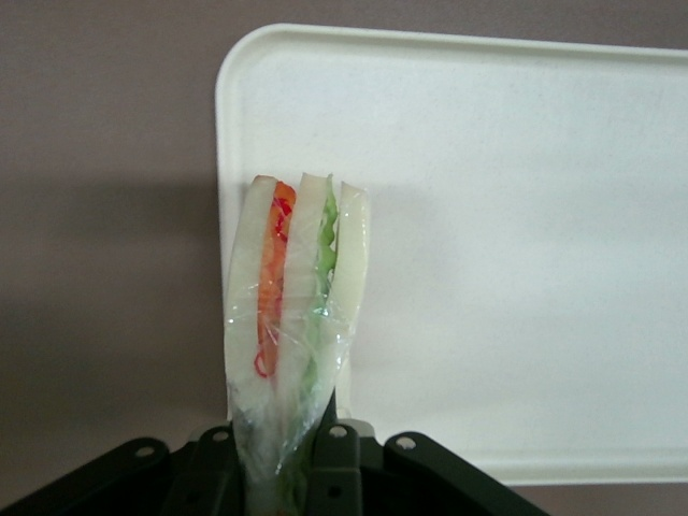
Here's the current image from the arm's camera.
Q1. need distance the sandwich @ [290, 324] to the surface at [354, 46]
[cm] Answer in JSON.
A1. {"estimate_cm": 15.6}

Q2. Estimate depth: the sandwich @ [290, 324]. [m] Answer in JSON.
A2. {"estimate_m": 0.130}

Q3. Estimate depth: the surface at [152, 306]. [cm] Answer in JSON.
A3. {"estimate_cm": 24.4}

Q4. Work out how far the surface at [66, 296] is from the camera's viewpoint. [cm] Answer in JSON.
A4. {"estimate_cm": 23.9}

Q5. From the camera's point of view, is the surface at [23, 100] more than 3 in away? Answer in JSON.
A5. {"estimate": true}

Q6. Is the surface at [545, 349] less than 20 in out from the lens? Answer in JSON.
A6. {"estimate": true}

